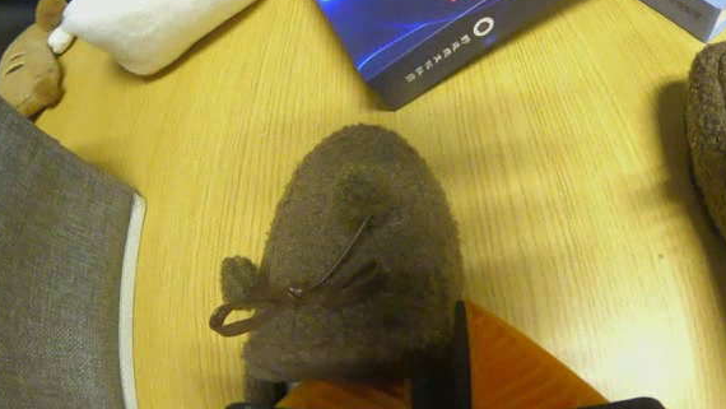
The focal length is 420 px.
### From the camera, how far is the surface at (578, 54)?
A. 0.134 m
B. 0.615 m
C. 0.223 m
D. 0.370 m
C

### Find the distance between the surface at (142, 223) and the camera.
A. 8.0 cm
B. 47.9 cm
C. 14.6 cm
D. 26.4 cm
D

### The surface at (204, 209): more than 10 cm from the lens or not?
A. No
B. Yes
B

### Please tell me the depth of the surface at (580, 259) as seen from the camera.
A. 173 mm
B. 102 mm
A

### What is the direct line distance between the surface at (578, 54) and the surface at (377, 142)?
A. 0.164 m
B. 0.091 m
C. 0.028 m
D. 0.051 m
A

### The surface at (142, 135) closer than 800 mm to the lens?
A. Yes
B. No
A

